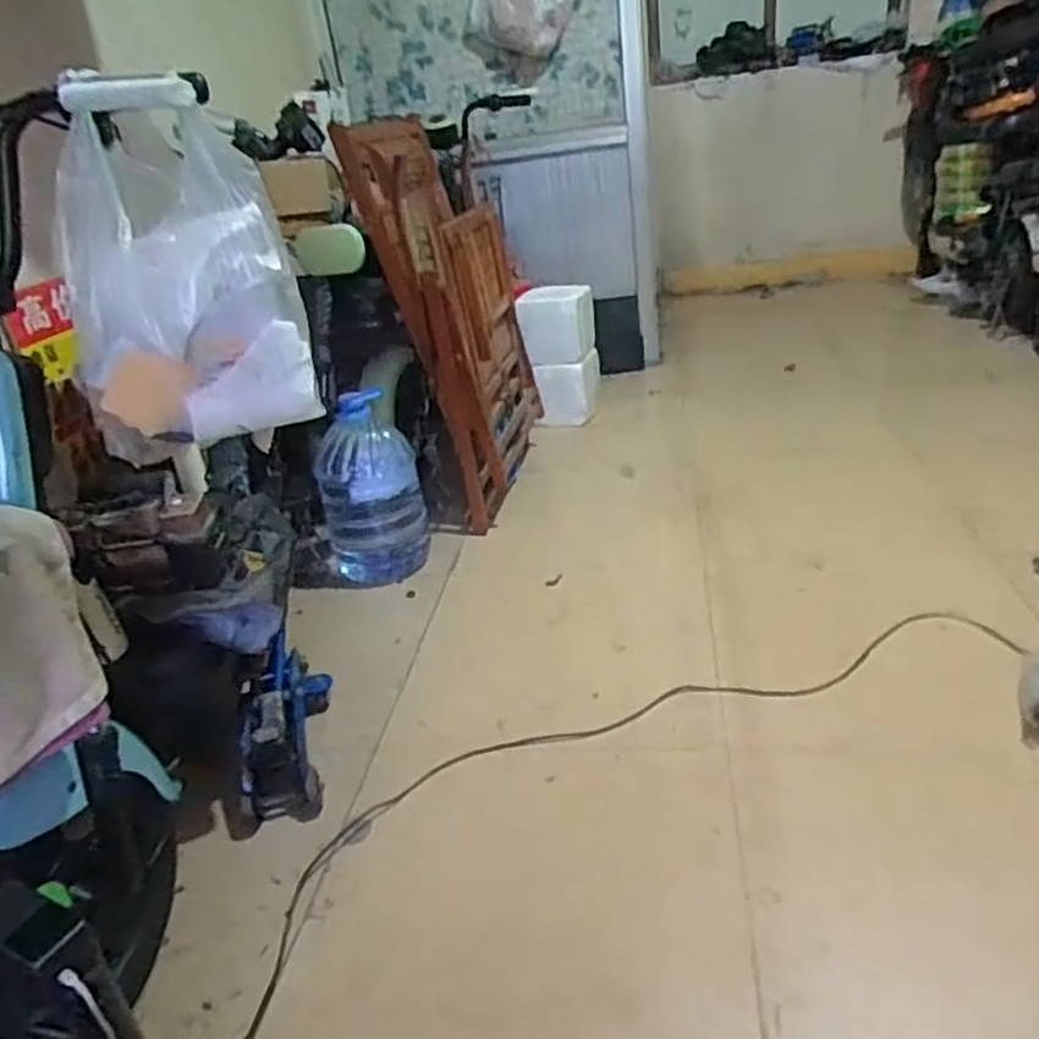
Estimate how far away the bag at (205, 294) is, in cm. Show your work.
Edge pixels: (92, 72), (164, 461)
Actual size ~ 45.4 cm
Size in pixels = sqrt((164 - 92)**2 + (461 - 72)**2) = 396 px
Focal length ~ 800 px
Distance = focal length * actual size / size in pixels = 800 * 45.4 / 396 = 91.7 cm
